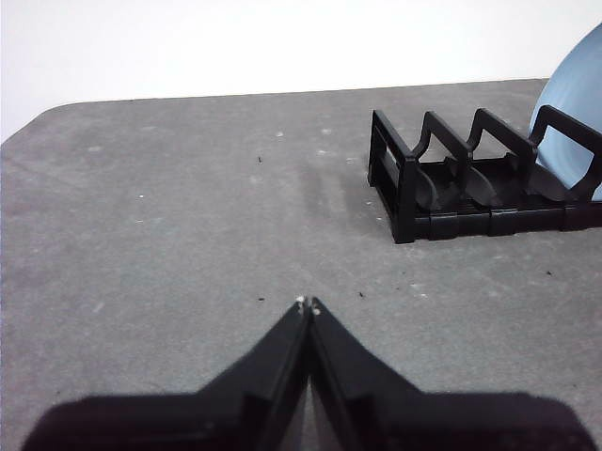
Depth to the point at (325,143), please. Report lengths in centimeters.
55.4 centimeters
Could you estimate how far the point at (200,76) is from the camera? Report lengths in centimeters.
73.5 centimeters
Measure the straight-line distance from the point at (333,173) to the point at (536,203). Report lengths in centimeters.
20.5 centimeters
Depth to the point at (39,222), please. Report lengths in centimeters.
40.0 centimeters
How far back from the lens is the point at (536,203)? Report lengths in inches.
15.0 inches
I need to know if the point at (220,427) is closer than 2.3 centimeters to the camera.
no
